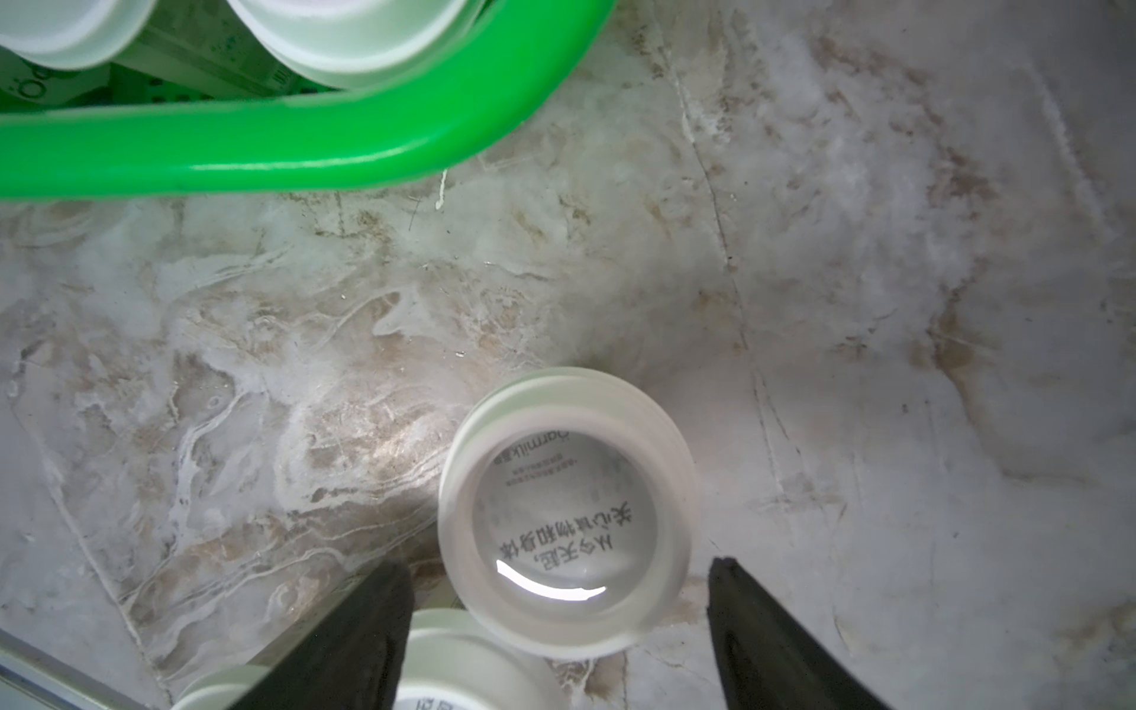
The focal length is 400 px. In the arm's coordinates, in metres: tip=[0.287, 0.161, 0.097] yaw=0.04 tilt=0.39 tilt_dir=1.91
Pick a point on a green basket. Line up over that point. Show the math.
Green basket: at (337, 139)
Going straight down, the gripper lands at: (569, 541)
Error right in the picture ≈ -0.040 m
Error up in the picture ≈ 0.090 m
Picture right, in the arm's axes = (cos(yaw), sin(yaw)) = (cos(0.04), sin(0.04)) = (0.999, 0.040)
Picture up, in the arm's axes = (-sin(yaw), cos(yaw)) = (-0.040, 0.999)
Move = error right × picture right + error up × picture up = -0.040 × (0.999, 0.040) + 0.090 × (-0.040, 0.999) = (-0.044, 0.088) m
Target = tip + move = (0.287, 0.161) + (-0.044, 0.088) = (0.243, 0.249) m
Distance to move = √((-0.044)² + 0.088²) = 0.098 m
Lined up already (within 0.02 m)? 0.098 ≥ 0.02, so no
